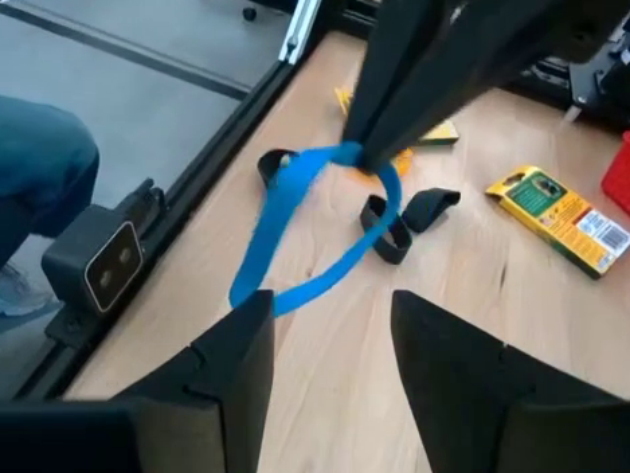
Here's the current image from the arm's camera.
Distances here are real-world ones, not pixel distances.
how far the point at (55, 122) from the point at (219, 67)
No need to be exact.
~125 cm
The point at (116, 374) from the point at (386, 418), distance? No need to be exact.
~16 cm
Which is further into the scene, the point at (116, 374) or the point at (55, 122)?
the point at (55, 122)
The point at (105, 457) or the point at (353, 418): which one is farther away from the camera?
the point at (353, 418)
How far is it from the point at (353, 418) over to the point at (105, 457)? No need to be exact.
~24 cm
